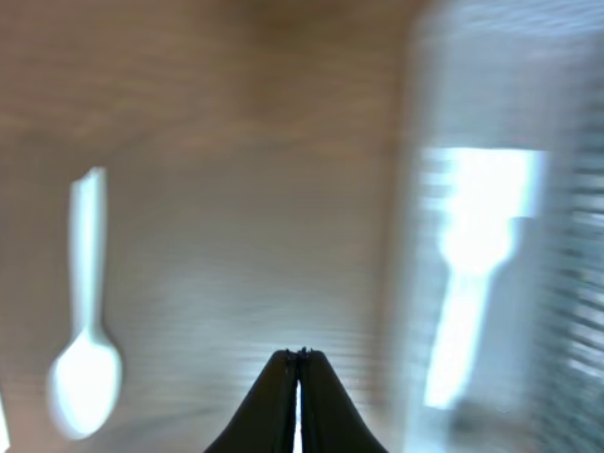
Between the point at 262,339 and the point at 81,97, the more distant from the lens is the point at 262,339.
The camera is separated from the point at 98,144 by 25 centimeters.
Measured from the camera, the farther of the point at 281,408 and the point at 385,125 is the point at 385,125.
From where the picture was taken, the point at 57,408 is about 27 centimeters away.
